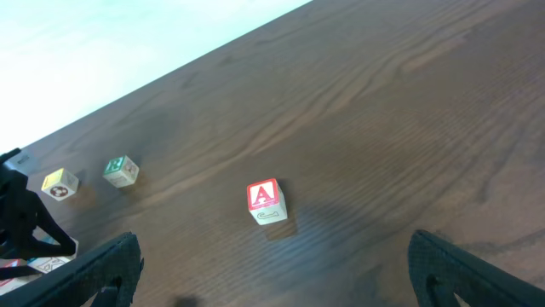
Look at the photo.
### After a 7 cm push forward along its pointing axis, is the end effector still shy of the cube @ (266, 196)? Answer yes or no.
Yes.

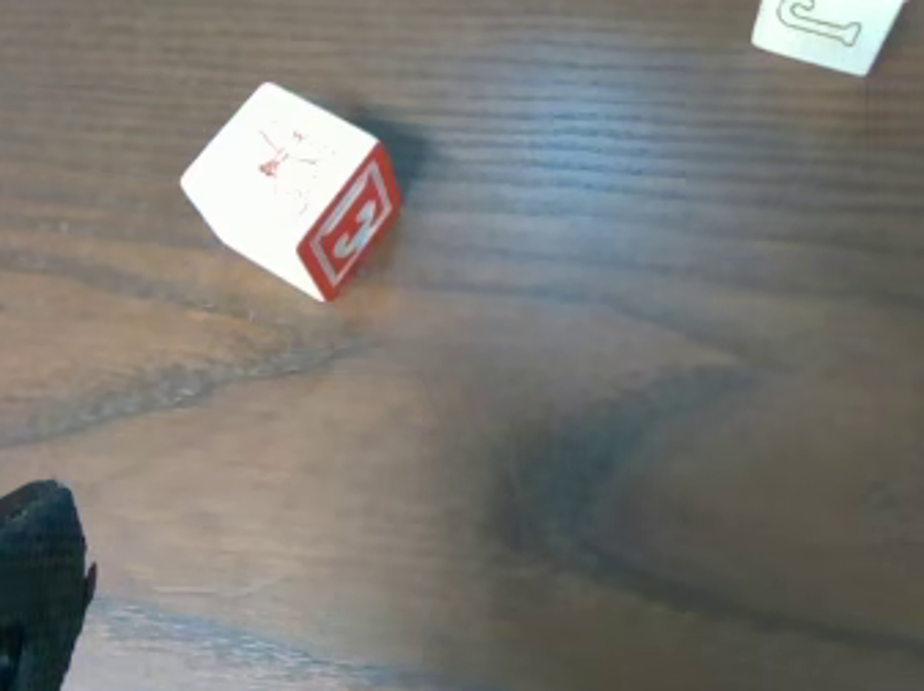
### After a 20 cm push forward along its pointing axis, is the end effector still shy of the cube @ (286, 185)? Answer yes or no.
No.

